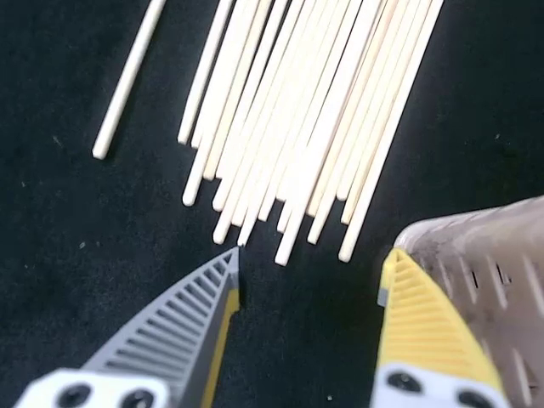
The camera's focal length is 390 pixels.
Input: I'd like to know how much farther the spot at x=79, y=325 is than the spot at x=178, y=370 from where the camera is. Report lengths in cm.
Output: Roughly 9.7 centimetres.
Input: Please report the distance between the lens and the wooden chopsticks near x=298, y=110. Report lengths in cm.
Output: Roughly 19.4 centimetres.
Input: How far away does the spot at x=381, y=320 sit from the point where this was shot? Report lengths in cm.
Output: Roughly 18.1 centimetres.
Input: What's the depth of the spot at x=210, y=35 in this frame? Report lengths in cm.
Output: Roughly 20.1 centimetres.
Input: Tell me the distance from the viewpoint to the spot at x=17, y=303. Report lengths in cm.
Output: Roughly 17.9 centimetres.
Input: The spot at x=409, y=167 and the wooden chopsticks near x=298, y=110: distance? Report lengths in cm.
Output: Roughly 6.2 centimetres.
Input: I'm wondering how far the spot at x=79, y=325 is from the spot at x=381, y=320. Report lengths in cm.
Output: Roughly 13.9 centimetres.
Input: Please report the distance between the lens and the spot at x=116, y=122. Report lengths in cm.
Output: Roughly 19.3 centimetres.
